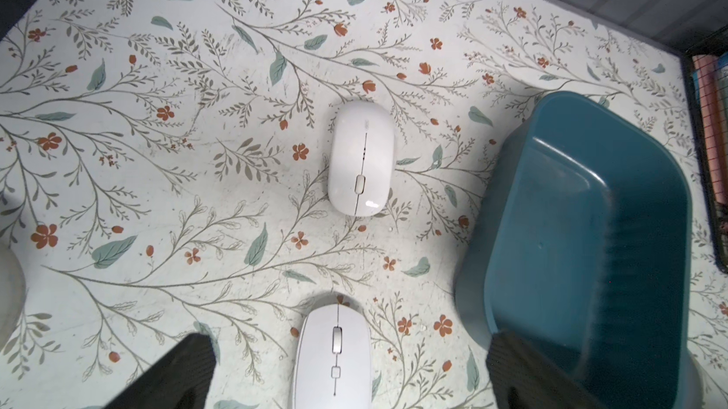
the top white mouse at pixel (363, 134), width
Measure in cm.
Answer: 5.7 centimetres
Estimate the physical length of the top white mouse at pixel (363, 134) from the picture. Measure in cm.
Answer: 10.1 centimetres
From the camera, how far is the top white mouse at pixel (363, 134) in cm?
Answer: 26.6 centimetres
